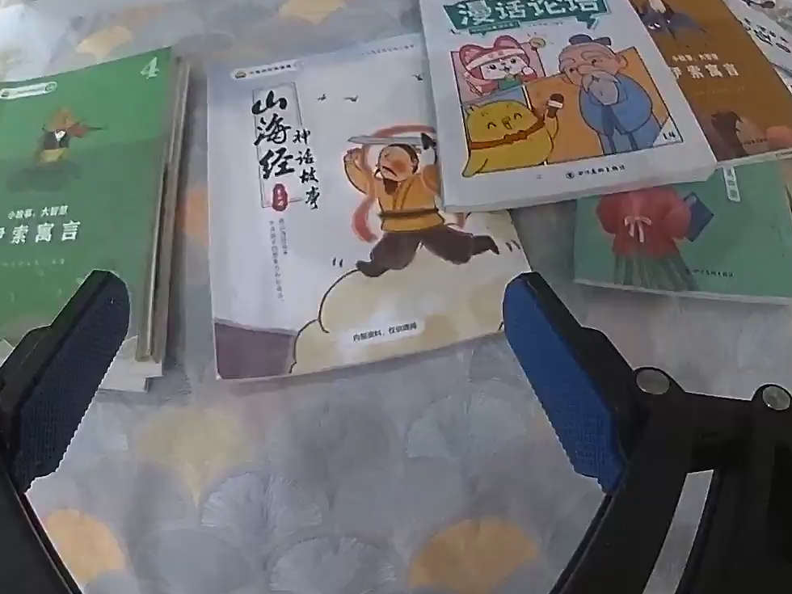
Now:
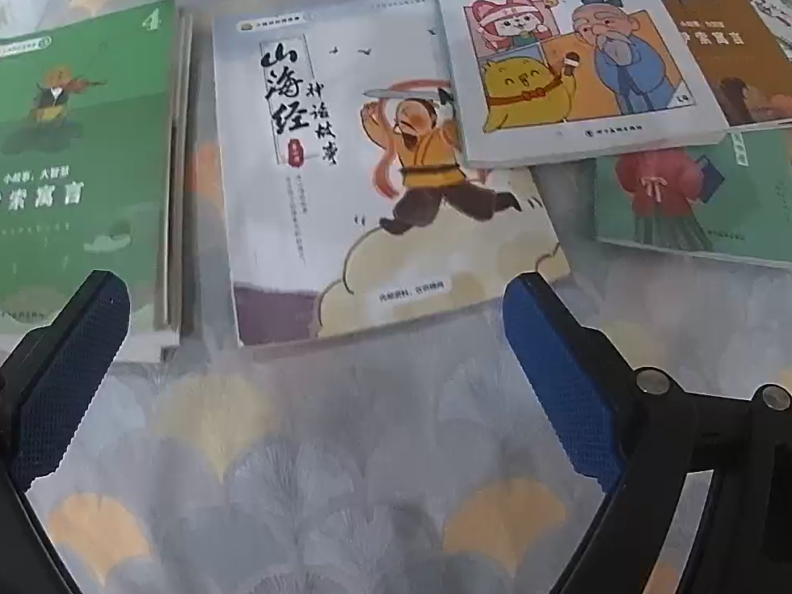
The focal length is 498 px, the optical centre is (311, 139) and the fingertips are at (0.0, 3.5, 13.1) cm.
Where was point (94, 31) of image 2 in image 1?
[96, 77]
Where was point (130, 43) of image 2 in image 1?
[129, 89]
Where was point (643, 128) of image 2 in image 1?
[626, 167]
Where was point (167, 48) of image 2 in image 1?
[164, 94]
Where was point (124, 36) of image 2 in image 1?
[124, 83]
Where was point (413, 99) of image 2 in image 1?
[396, 145]
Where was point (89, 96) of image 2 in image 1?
[89, 140]
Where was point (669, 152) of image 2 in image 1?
[655, 191]
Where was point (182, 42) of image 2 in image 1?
[178, 89]
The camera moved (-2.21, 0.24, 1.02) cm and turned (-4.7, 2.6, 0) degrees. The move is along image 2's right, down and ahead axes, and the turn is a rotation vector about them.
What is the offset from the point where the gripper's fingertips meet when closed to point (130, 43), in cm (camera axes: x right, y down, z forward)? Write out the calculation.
In image 1: (129, 89)
Lens distortion: small
Corrected for the turn = (129, 89) rotated by (4.7, -2.6, 0) degrees = (101, 46)
Disparity in x = 101 - 130 = -29 px
Pixels from centre = 101 - 311 = -210 px
Depth = (focal length × move right - pixels from centre × move ahead) / disparity = (498 × (-2.21) - (-210) × 1.02) / (-29) = (-1100.58 - (-214.2)) / (-29) = -886.38 / (-29) = 30.6 cm
Right of the camera ≈ -11.8 cm
Down from the camera ≈ -6.3 cm
From the fingertips = (right, down, depth) - fingertips = (-11.8, -6.3, 30.6) - (0.0, 3.5, 13.1) = (-11.8, -9.8, 17.5) cm
Is that point where the fingertips would close? no
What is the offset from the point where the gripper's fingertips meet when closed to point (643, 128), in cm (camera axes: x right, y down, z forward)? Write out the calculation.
In image 1: (626, 167)
Lens distortion: too large to triangulate
Depth by eye ≈ 23.1 cm
Right of the camera ≈ 18.3 cm
Down from the camera ≈ -0.6 cm
From the fingertips = (right, down, depth) - fingertips = (18.3, -0.6, 23.1) - (0.0, 3.5, 13.1) = (18.3, -4.1, 10.0) cm
Is that point where the fingertips would close? no
